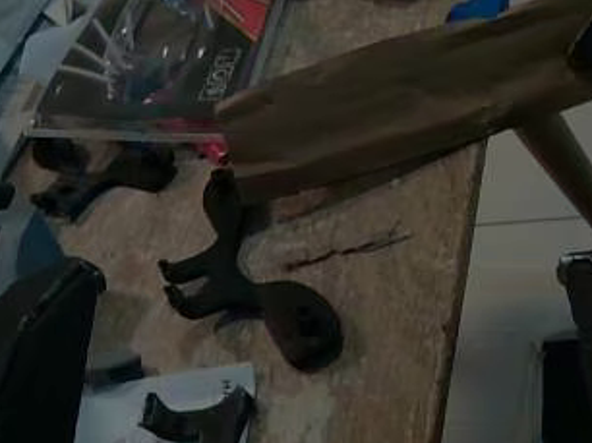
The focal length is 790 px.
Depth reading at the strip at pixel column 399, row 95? approximately 29.6 cm
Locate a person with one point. not in frame
